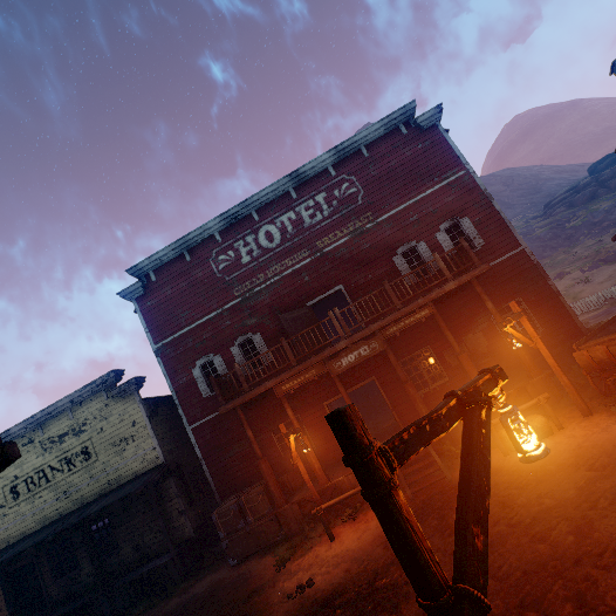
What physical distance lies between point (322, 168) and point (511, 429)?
15983mm

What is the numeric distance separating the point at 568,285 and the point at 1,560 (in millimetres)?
42126

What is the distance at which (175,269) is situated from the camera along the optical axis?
17.5m

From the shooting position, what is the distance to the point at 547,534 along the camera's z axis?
5.91 metres

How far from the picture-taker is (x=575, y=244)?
44623 millimetres

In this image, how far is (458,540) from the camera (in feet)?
7.07

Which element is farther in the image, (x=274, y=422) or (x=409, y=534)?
(x=274, y=422)

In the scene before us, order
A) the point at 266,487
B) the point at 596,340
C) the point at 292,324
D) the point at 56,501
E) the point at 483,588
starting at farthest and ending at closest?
the point at 56,501, the point at 292,324, the point at 266,487, the point at 596,340, the point at 483,588

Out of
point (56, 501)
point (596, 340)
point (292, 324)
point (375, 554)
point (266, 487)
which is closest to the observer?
point (375, 554)

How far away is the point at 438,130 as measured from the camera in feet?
54.6

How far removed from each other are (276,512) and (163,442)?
7034 mm

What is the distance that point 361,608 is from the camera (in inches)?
255

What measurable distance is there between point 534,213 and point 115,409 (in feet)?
224

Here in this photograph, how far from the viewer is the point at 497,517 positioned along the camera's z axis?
7.14 m

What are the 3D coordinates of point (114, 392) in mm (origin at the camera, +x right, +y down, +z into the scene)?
(-8658, 3790, 16515)

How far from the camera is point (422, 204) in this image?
53.1 feet

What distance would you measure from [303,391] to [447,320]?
657cm

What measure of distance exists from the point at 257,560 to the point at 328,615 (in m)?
5.71

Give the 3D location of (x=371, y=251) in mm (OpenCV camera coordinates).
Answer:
(2725, -2431, 16182)

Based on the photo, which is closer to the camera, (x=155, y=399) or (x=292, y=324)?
(x=292, y=324)

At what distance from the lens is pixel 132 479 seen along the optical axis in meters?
15.7

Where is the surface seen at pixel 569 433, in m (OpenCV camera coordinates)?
(6.34, 3.05, 9.10)

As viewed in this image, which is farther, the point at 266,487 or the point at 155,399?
the point at 155,399
